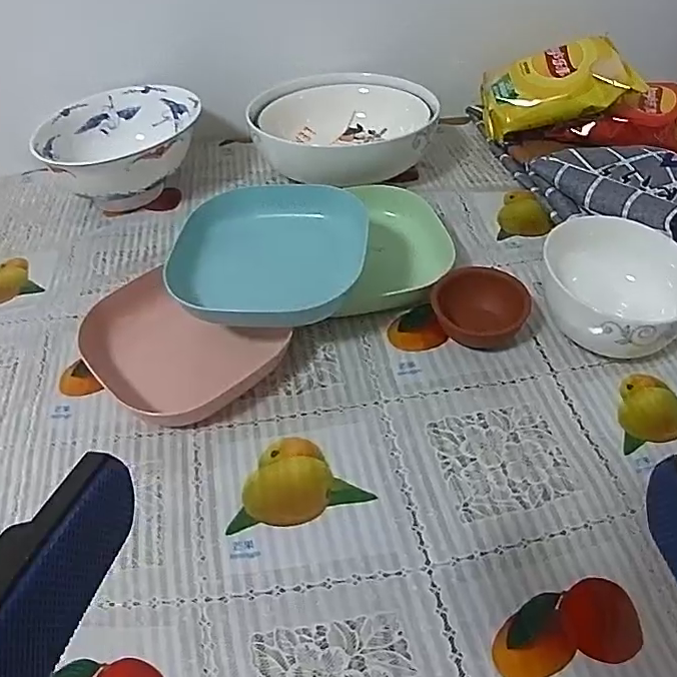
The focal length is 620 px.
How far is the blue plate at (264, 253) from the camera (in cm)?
45.9
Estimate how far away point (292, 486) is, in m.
0.349
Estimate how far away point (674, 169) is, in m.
0.572
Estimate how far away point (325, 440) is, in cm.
37.7
